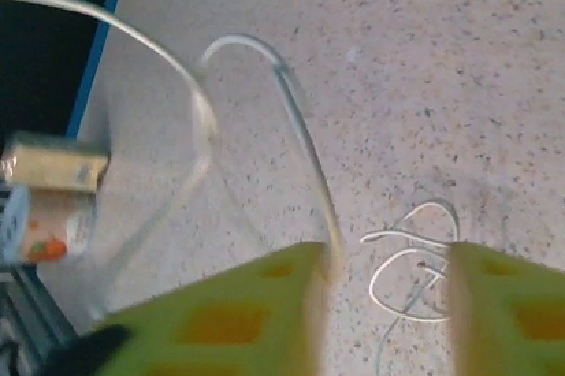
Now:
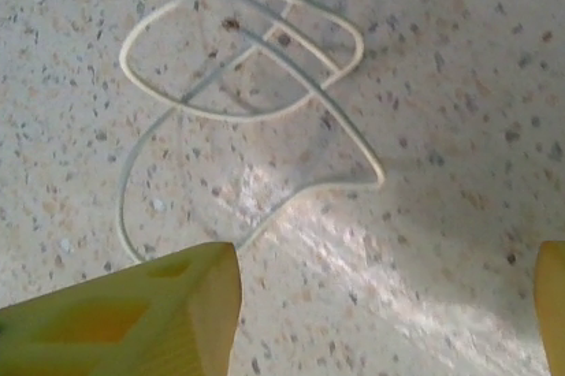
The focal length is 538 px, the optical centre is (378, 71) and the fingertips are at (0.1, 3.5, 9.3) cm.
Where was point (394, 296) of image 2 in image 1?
out of view
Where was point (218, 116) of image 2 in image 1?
[425, 320]
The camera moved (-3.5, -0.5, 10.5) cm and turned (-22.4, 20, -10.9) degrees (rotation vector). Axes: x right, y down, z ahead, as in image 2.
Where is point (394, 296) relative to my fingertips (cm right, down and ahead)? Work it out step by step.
Match in image 1: out of view, so can't triangulate
Depth by eye ≈ 12.7 cm
Right of the camera = (x - centre x) · depth / focal length = (394 - 378) · 12.7 / 538 = 0.4 cm
Down from the camera = (y - centre y) · depth / focal length = (296 - 71) · 12.7 / 538 = 5.3 cm
Offset = (right, down, depth) - fingertips = (0.4, 5.3, 12.7) - (0.1, 3.5, 9.3) = (0.3, 1.8, 3.4) cm
If I closed now, would that point be between the fingertips? no
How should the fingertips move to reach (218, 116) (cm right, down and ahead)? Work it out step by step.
Match in image 1: (425, 320)
Lens distortion: small
With the camera's turn undone = (425, 320) rotated by (22.4, -20, 10.9) degrees = (210, 85)
Disparity in y = 85 - 116 = -31 px
Pixels from centre = 85 - 71 = 14 px
Depth = (focal length · move down - pixels from centre · move ahead) / disparity = (538 · (-0.5) - 14 · 10.5) / (-31) = (-269 - 147) / (-31) = -416 / (-31) = 13.4 cm
Right of the camera = (x - centre x) · depth / focal length = (218 - 378) · 13.4 / 538 = -4.0 cm
Down from the camera = (y - centre y) · depth / focal length = (116 - 71) · 13.4 / 538 = 1.1 cm
Offset = (right, down, depth) - fingertips = (-4.0, 1.1, 13.4) - (0.1, 3.5, 9.3) = (-4.1, -2.4, 4.1) cm
If I closed now, would that point be between the fingertips? no
